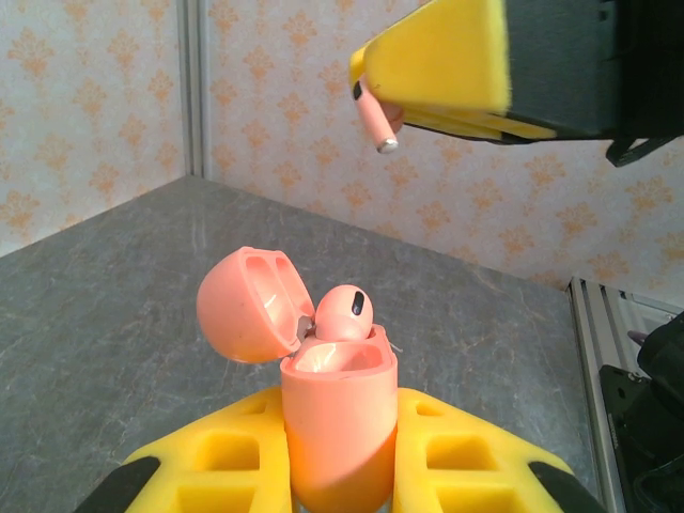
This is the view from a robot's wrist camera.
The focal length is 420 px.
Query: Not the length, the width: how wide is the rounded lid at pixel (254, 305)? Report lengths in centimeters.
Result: 1.9 centimeters
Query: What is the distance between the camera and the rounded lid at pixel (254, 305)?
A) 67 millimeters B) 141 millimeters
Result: A
